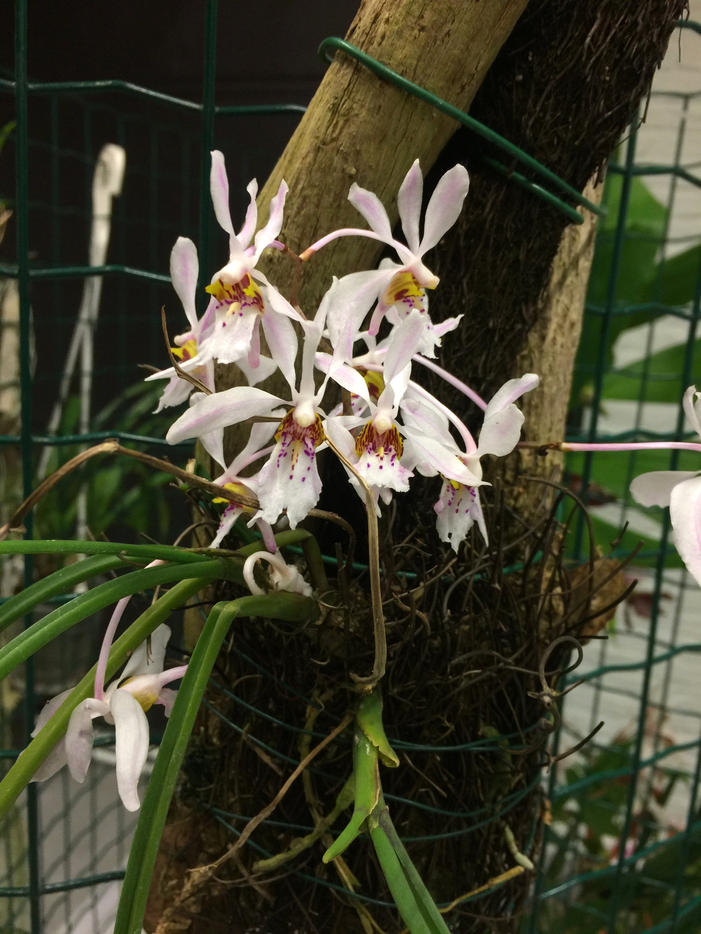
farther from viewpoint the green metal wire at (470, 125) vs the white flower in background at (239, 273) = The green metal wire
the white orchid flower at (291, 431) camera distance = 17 cm
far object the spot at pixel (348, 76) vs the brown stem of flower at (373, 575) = The spot at pixel (348, 76)
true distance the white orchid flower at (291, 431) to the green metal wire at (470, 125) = 8 cm
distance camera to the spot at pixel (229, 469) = 19 cm
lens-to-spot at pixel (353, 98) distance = 20 cm
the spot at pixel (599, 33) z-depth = 20 cm
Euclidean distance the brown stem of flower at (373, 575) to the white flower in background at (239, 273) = 6 cm
